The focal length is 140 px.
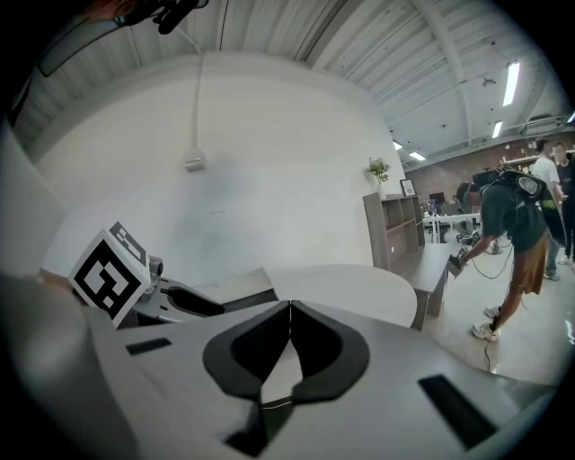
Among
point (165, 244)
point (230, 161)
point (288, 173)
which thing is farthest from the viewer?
point (288, 173)

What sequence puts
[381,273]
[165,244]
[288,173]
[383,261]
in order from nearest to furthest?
[381,273] < [165,244] < [288,173] < [383,261]

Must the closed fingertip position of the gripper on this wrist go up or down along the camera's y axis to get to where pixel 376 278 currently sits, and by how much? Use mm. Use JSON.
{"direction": "down", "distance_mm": 82}

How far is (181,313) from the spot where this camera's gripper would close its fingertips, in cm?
12.2

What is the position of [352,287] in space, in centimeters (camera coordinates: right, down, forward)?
(16.9, 15.1, 32.9)

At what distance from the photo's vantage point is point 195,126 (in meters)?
0.52

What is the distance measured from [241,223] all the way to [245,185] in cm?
18.3

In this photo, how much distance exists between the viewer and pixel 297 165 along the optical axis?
725 mm

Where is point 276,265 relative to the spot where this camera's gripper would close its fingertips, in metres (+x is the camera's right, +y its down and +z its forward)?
(-0.057, 0.115, 0.549)

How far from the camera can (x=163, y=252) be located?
1.524ft

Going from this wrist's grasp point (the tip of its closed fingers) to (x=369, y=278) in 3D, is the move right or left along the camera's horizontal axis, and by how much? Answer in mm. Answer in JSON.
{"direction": "right", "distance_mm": 239}

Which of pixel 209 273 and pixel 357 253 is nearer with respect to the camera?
pixel 209 273

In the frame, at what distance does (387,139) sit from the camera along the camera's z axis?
1.22 m

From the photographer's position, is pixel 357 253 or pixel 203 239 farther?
pixel 357 253

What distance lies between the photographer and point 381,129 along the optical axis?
1182 millimetres

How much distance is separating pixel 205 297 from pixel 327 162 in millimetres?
922

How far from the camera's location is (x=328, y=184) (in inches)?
31.62

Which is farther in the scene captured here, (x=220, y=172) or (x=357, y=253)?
(x=357, y=253)

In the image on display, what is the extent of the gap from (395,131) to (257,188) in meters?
3.90

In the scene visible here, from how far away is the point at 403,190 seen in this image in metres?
1.19

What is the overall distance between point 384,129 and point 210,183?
196.2 centimetres

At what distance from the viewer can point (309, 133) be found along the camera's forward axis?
2.534ft

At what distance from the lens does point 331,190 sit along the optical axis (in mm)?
808

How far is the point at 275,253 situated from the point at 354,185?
73.6cm

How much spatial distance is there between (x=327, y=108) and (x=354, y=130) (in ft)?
1.00

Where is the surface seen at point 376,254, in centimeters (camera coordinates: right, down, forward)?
(66.0, 17.6, 91.3)

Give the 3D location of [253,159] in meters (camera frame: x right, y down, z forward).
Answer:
(-0.181, -0.366, 0.631)
